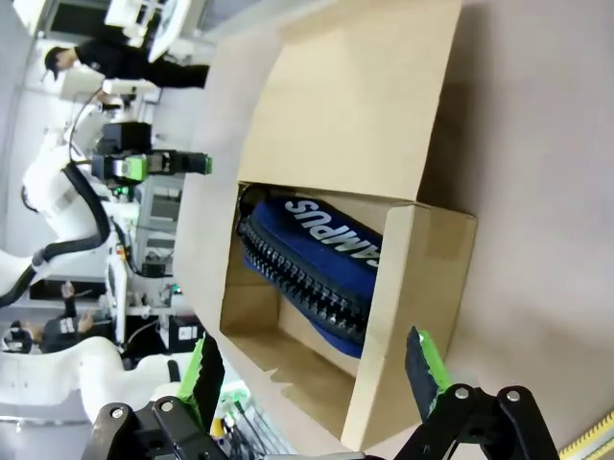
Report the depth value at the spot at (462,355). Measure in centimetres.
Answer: 25.3 cm
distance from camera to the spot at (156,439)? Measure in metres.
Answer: 0.088 m
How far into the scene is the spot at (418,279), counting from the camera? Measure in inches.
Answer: 8.6 in
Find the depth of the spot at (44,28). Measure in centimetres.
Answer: 366.3 cm
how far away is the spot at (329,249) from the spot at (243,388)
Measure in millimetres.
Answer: 631 mm
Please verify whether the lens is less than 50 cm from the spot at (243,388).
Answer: No
